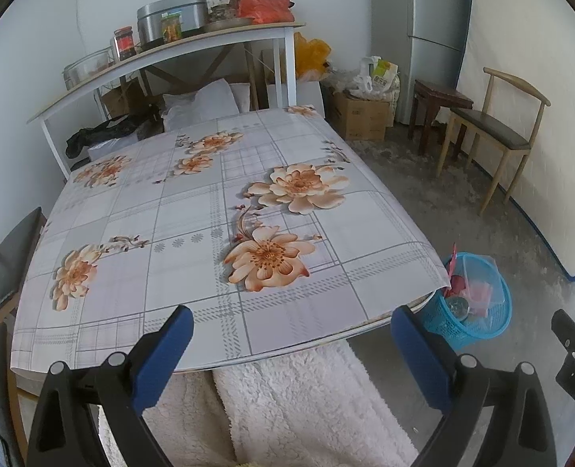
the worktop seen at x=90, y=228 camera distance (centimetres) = 29
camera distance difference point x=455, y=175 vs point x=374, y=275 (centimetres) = 92
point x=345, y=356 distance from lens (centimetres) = 20
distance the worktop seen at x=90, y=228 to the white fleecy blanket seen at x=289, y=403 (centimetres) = 37
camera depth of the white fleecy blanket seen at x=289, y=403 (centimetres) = 16
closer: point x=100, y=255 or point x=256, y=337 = point x=256, y=337
